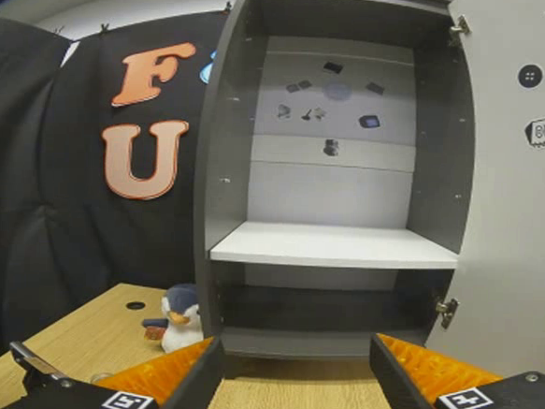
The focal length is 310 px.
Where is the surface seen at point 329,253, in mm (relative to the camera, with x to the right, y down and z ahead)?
(91, 88, 466)

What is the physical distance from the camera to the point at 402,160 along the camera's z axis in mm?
738

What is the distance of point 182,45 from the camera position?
3.150 feet

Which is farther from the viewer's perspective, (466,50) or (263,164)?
(263,164)

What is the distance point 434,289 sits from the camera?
487 mm

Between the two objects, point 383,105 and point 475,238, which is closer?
point 475,238

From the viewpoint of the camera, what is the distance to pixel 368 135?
2.455 feet

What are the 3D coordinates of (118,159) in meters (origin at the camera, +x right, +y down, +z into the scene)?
(-0.597, -0.206, 1.033)

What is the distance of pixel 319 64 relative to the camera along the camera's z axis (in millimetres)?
750

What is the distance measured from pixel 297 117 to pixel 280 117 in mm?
45

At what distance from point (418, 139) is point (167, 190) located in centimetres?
82.8

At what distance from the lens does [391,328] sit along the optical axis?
0.54m

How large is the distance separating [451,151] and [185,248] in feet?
2.96

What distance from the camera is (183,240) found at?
103.0cm

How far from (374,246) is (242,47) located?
19.66 inches

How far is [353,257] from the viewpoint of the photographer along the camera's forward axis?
443mm

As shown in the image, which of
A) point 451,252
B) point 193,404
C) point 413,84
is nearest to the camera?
point 193,404

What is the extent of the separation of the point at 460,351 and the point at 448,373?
376mm

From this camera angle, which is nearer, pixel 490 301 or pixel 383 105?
pixel 490 301

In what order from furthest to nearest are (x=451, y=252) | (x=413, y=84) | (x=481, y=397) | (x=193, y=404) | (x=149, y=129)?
(x=149, y=129)
(x=413, y=84)
(x=451, y=252)
(x=193, y=404)
(x=481, y=397)

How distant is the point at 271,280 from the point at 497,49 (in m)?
0.80

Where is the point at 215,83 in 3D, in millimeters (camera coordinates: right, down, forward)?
(-87, -204, 405)

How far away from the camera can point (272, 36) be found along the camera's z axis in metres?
0.76
